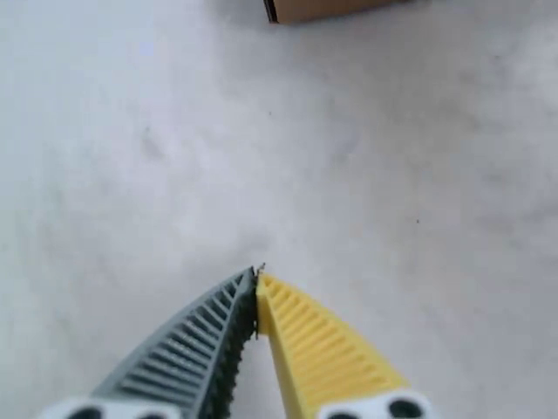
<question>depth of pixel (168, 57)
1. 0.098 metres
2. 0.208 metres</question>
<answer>2. 0.208 metres</answer>
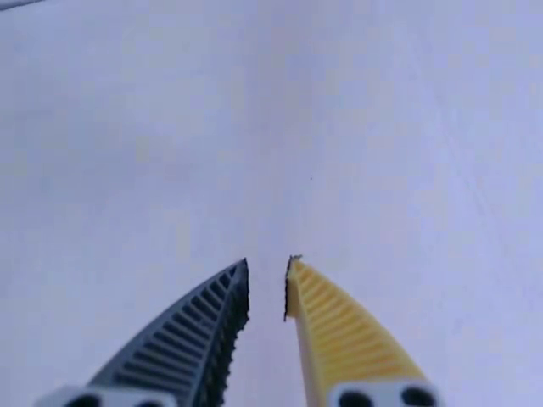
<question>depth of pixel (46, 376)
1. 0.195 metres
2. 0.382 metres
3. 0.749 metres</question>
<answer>1. 0.195 metres</answer>
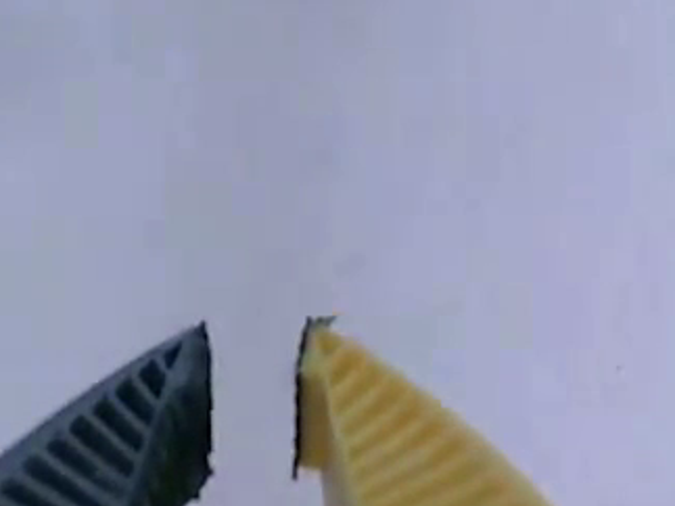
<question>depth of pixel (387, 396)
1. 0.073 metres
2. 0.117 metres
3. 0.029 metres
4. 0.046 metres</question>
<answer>2. 0.117 metres</answer>
